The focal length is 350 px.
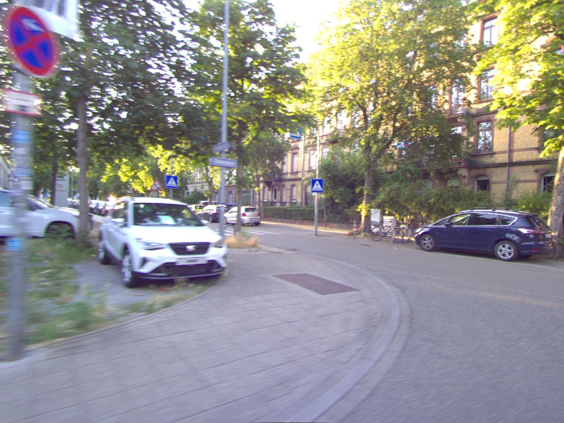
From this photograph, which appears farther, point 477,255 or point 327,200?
point 327,200

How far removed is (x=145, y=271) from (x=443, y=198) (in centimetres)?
1666

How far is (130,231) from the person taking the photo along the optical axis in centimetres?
612

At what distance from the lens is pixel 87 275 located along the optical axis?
6.57 metres

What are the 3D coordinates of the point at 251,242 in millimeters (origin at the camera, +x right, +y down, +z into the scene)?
(-1131, 1103, 12906)

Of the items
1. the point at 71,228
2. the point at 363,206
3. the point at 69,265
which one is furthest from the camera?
the point at 363,206

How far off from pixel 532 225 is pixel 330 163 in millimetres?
14869

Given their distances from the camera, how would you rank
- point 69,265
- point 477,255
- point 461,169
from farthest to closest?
point 461,169, point 477,255, point 69,265

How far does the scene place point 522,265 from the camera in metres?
10.1

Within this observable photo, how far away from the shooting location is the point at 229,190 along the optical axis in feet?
182

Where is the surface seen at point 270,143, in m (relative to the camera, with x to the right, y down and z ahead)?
(-0.83, -4.85, 25.94)

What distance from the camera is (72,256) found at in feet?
27.4

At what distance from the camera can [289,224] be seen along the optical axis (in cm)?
2528

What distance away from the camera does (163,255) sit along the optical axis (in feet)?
18.7

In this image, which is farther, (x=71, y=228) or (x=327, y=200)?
(x=327, y=200)

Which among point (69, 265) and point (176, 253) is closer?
point (176, 253)

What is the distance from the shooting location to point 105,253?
8.24m

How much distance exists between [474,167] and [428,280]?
65.4ft

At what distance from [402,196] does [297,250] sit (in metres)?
10.6

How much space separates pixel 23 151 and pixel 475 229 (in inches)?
505

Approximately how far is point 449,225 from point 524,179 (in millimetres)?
12531

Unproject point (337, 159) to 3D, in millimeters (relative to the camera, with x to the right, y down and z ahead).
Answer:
(4046, -3684, 25319)

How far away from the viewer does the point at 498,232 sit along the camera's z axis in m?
11.5
